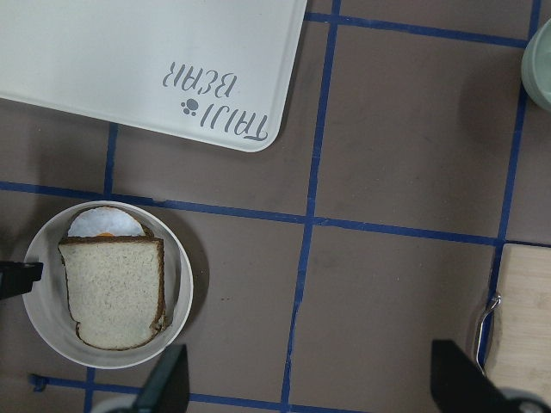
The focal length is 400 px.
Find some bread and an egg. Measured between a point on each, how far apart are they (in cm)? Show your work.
Bread: at (115, 273), depth ≈ 45.2 cm
Egg: at (108, 221), depth ≈ 46.5 cm
Difference across the image ≈ 6.0 cm
Depth difference = 46.5 - 45.2 = 1.3 cm
Distance = sqrt(difference across the image^2 + depth difference^2) = sqrt(6.0^2 + 1.3^2) = 6.1 cm
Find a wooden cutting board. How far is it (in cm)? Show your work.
Position in the image: (519, 357)
Edges: (518, 245), (518, 389)
Apparent size = 389 - 245 = 144 px
Physical size ≈ 17.8 cm
Distance = focal length * physical size / apparent size = 400 * 17.8 / 144 = 49.4 cm
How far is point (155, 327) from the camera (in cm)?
47.0
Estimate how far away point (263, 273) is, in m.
0.49
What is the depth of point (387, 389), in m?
0.50
